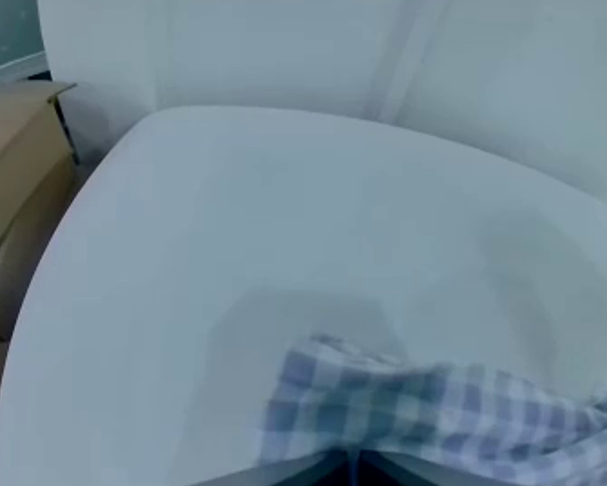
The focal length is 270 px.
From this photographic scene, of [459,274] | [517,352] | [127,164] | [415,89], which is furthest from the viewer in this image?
[415,89]

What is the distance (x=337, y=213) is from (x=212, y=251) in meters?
0.085

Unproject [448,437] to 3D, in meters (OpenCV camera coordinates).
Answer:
(0.066, 0.089, 0.093)

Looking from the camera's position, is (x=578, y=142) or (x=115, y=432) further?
(x=578, y=142)

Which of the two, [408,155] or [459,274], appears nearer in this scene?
[459,274]

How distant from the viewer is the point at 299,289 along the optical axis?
0.473ft

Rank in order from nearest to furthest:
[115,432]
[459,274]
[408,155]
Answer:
[115,432], [459,274], [408,155]

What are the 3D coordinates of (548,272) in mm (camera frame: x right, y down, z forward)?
(218, 14, 189)

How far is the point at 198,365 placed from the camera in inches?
4.40

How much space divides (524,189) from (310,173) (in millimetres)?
287

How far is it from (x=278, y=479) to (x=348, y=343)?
0.239 feet

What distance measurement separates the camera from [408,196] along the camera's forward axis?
0.719 ft

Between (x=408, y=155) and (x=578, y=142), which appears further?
(x=578, y=142)

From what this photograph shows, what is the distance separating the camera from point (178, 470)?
0.081 m

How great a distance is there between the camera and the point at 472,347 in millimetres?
130

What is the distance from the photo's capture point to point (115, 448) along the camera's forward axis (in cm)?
8.3

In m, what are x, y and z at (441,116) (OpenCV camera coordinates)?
(0.182, -0.186, 0.355)

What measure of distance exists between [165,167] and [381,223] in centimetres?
16.3

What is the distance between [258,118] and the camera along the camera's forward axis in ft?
0.902

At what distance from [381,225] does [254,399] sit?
5.43 inches

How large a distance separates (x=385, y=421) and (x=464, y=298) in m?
0.099

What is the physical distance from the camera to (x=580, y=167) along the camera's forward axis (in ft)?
1.302

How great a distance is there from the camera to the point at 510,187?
0.936 ft
